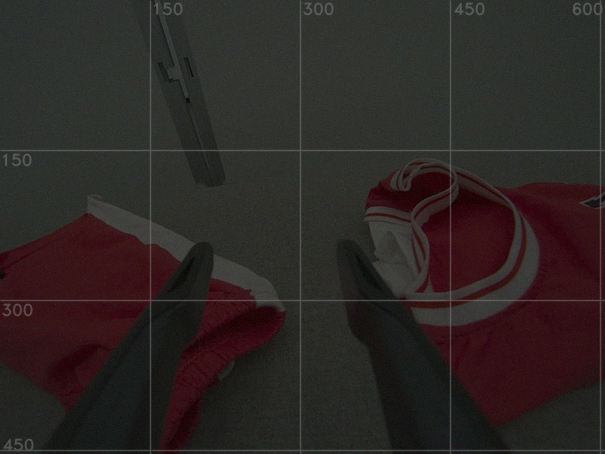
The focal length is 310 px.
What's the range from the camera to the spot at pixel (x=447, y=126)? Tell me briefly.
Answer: Roughly 68.2 cm.
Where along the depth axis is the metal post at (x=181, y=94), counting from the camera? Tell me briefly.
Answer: Looks like 60.7 cm.
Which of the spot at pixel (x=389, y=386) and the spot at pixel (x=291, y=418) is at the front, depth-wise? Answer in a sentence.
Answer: It looks like the spot at pixel (x=389, y=386) is nearer.
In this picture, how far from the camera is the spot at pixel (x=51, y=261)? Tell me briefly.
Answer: Roughly 27.0 cm.
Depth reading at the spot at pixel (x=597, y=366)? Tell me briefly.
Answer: Roughly 15.4 cm.
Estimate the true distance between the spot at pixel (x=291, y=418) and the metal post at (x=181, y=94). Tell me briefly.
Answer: About 62.8 cm.
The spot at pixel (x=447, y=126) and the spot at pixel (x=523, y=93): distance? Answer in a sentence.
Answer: The distance is about 14.8 cm.
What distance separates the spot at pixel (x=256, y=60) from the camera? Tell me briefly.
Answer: Maybe 58.1 cm.
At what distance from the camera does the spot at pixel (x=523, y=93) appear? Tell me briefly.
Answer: About 65.4 cm.
